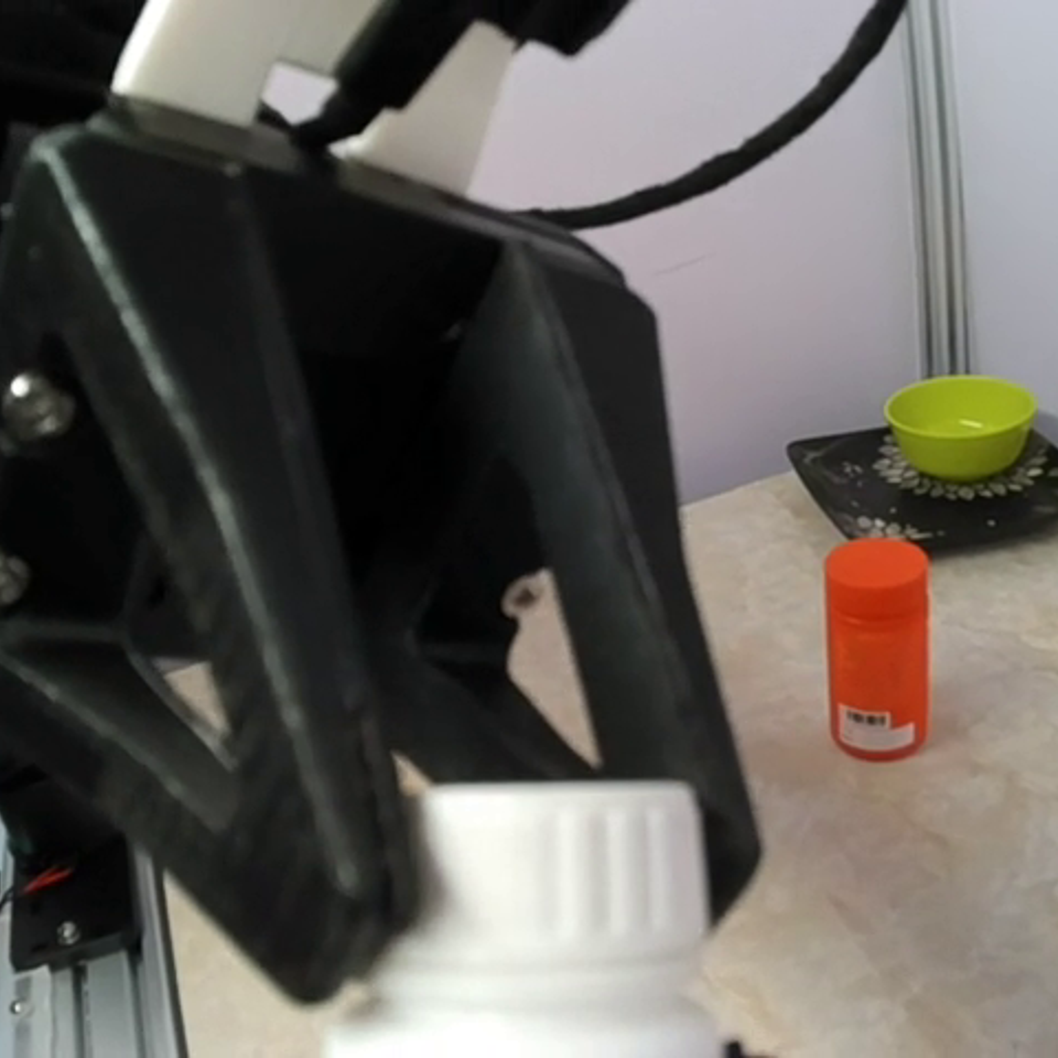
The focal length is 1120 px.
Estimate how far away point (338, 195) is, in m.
0.119
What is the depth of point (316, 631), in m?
0.081
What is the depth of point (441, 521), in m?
0.140
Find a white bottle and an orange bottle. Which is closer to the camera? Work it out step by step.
White bottle: at (554, 942), depth: about 7.4 cm
Orange bottle: at (878, 578), depth: about 52.6 cm
Comparison: 7.4 < 52.6
Closer: white bottle
